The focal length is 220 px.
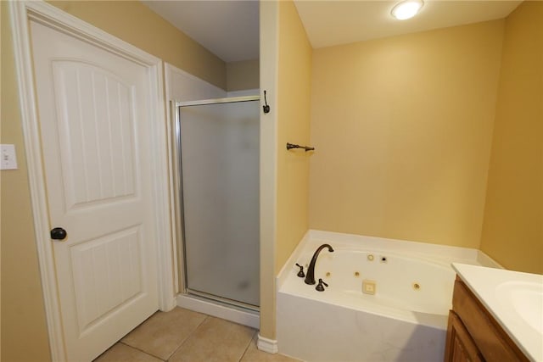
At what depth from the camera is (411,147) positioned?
1927mm

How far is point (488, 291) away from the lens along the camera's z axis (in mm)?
825

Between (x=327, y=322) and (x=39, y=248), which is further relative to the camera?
(x=327, y=322)

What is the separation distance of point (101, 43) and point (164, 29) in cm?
56

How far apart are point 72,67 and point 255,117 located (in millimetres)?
1073

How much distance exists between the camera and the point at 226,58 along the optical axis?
7.97ft

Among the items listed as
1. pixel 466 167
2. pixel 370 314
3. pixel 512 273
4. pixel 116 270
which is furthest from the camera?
pixel 466 167

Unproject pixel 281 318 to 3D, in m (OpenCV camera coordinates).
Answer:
(0.06, 0.91, 1.48)

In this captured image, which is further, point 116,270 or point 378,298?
point 378,298

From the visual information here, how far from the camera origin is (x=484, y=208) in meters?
1.80

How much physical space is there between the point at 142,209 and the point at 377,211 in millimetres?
2004

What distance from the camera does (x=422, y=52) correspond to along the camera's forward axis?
6.00ft

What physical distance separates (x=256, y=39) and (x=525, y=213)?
2.33 metres

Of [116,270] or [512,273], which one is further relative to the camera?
[116,270]

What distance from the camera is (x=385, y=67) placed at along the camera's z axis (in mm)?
1930

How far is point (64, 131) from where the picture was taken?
3.97 feet

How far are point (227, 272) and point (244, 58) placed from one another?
2.17 m

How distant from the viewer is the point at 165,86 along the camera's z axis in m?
1.73

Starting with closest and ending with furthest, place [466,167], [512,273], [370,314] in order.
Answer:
[512,273]
[370,314]
[466,167]

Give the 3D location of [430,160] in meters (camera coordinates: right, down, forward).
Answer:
(1.34, -0.17, 1.89)

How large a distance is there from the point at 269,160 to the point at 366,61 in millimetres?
1413

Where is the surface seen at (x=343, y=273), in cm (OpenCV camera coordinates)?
(64, 83, 201)

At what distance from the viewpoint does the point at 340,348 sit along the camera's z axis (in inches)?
53.6
